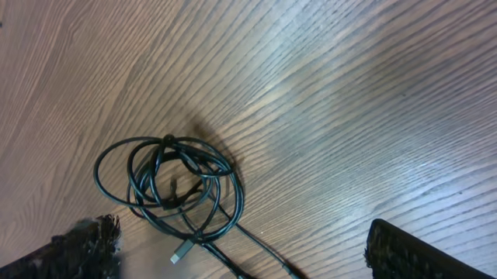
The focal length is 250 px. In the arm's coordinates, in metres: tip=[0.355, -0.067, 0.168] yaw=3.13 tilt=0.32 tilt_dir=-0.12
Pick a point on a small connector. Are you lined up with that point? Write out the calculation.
Small connector: at (187, 244)
Where the gripper would land: (303, 108)
Error right in the picture ≈ -0.139 m
Error up in the picture ≈ -0.206 m
Picture right, in the arm's axes = (cos(yaw), sin(yaw)) = (cos(3.13), sin(3.13)) = (-1.000, 0.012)
Picture up, in the arm's axes = (-sin(yaw), cos(yaw)) = (-0.012, -1.000)
Move = error right * picture right + error up * picture up = -0.139 * (-1.000, 0.012) + (-0.206) * (-0.012, -1.000) = (0.141, 0.204) m
Goal = tip + move = (0.355, -0.067) + (0.141, 0.204) = (0.496, 0.137) m
Distance to move = sqrt(0.141^2 + 0.204^2) = 0.248 m
Lined up (within 0.02 m)? 0.248 >= 0.02, so no
